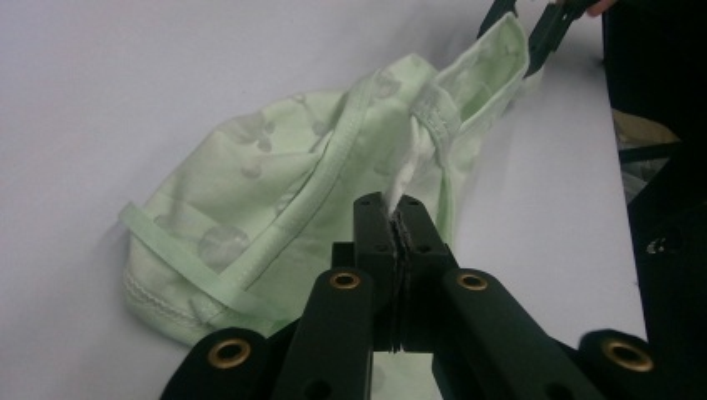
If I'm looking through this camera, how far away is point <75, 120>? 18.1 cm
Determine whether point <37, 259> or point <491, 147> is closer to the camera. Point <37, 259>
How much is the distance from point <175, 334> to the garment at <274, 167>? 8.4 cm
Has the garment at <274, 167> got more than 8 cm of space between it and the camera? Yes
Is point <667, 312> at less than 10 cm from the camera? No
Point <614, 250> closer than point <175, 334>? No
